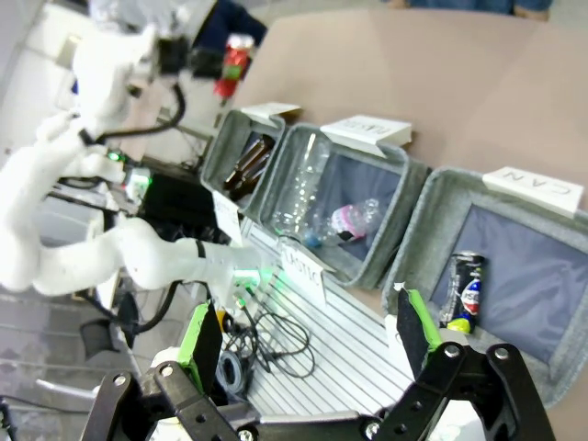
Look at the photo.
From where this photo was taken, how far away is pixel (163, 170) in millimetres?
1931 mm

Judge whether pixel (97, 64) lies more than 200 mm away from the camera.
yes

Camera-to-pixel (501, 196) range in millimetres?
401 mm

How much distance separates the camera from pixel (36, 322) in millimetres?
2937 mm

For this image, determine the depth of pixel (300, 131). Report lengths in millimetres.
632 mm

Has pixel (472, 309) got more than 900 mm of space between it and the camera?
no

